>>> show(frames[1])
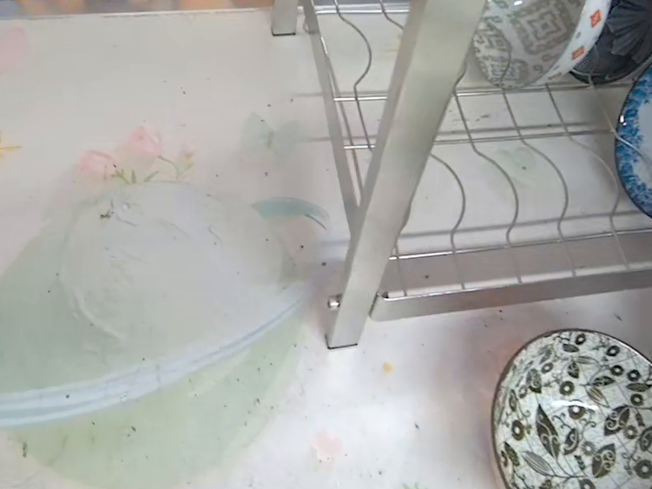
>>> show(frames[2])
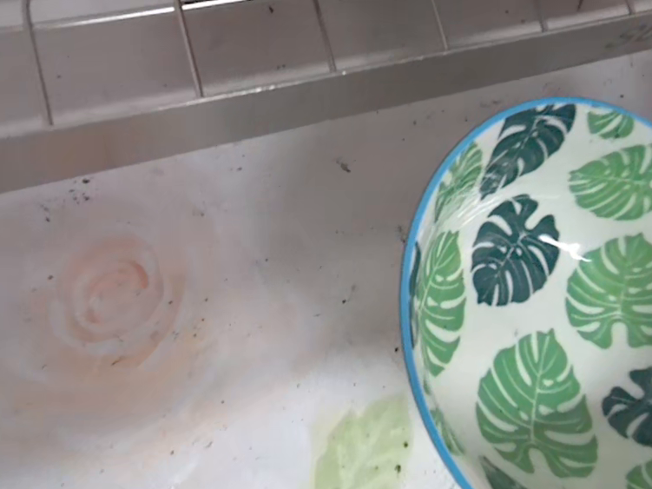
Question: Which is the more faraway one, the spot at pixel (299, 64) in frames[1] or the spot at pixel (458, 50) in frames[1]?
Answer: The spot at pixel (299, 64) in frames[1].

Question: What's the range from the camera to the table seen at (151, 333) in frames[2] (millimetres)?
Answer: Around 181 mm.

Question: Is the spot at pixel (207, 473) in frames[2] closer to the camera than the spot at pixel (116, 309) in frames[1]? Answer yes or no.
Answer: Yes.

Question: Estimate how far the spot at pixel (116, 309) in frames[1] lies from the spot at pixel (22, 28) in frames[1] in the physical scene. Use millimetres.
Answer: Around 250 mm.

